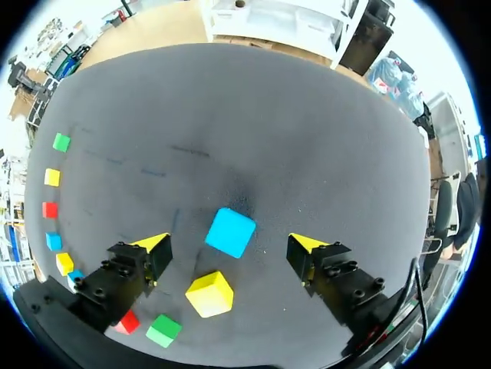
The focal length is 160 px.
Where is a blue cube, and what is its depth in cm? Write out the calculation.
Location: (231, 232)
Endpoints: (212, 223), (248, 241)
Size in pixels = √((248 - 212)² + (241 - 223)²) = 40 px
Actual size ≈ 3.0 cm
Depth = focal length · actual size / size in pixels = 160 · 3.0 / 40 = 12.0 cm
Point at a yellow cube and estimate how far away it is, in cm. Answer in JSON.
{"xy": [210, 294], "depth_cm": 10.6}
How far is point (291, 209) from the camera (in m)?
0.14
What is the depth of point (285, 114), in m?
0.16
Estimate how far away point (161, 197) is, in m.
0.15
